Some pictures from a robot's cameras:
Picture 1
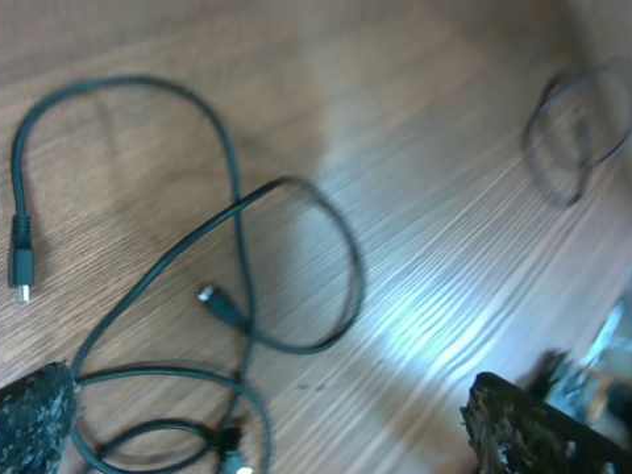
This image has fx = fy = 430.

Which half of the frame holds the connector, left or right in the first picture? left
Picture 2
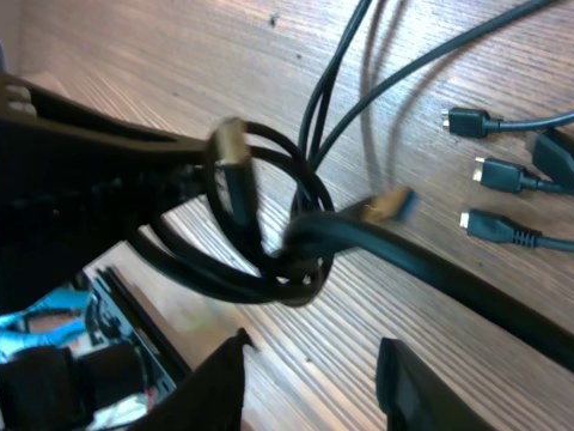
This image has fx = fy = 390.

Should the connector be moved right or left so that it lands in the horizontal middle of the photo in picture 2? left
